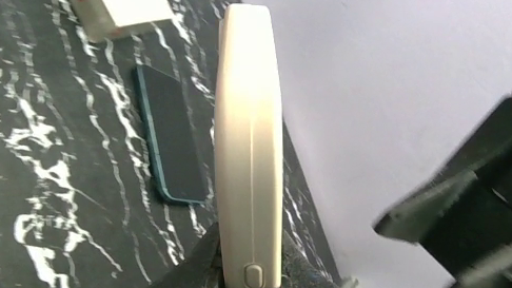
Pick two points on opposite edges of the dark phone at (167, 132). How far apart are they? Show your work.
Actual size ≈ 14.6 cm
Edges: (151, 68), (186, 203)
Size in pixels = √((186 - 151)² + (203 - 68)²) = 139 px
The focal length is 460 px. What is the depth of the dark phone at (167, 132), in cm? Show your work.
Depth = focal length · actual size / size in pixels = 460 · 14.6 / 139 = 48.3 cm
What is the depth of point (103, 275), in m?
0.341
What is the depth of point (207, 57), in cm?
60.3
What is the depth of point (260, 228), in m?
0.087
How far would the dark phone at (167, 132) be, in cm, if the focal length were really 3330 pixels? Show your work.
Depth = focal length · actual size / size in pixels = 3330 · 14.6 / 139 = 349.8 cm
